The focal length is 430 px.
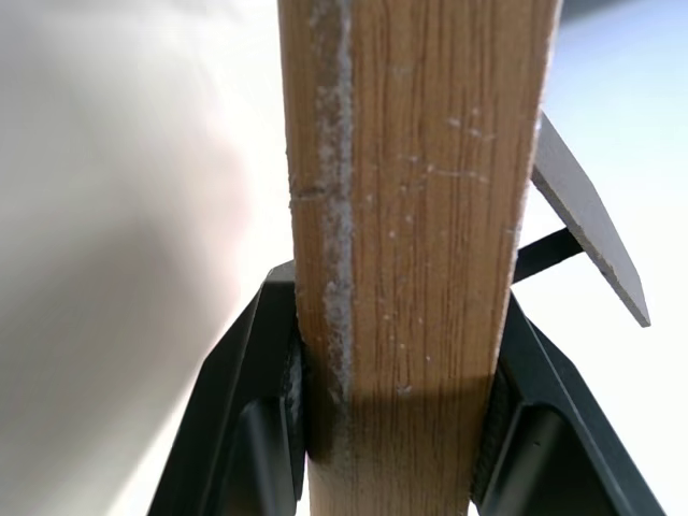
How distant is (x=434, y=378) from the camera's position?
0.061 metres

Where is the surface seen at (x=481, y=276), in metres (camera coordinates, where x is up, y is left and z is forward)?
(-0.003, -0.019, 0.057)

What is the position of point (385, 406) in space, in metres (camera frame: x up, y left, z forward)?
(-0.022, -0.007, 0.062)

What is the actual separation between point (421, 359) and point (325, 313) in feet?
0.050

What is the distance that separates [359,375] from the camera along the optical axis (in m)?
0.060

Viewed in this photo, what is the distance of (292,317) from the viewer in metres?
0.066

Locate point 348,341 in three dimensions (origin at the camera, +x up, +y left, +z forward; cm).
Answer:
(-1.1, -0.1, 5.8)

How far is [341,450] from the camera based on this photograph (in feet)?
0.217

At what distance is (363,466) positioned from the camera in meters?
0.067

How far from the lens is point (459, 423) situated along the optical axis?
0.209 ft

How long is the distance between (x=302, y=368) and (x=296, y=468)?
0.016m

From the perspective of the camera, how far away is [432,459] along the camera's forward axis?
6.6 cm

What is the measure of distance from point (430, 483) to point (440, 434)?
1.0 centimetres

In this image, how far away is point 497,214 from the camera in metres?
0.057

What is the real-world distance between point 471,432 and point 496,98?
48 millimetres

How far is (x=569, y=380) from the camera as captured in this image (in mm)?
62

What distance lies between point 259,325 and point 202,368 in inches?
0.40
